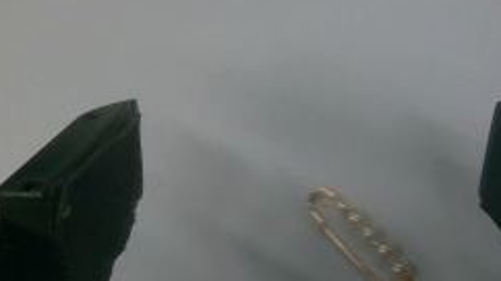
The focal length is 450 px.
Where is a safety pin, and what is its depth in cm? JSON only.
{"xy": [361, 246], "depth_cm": 12.5}
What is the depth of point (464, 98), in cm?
14.6
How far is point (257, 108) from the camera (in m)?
0.154
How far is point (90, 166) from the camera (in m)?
0.074
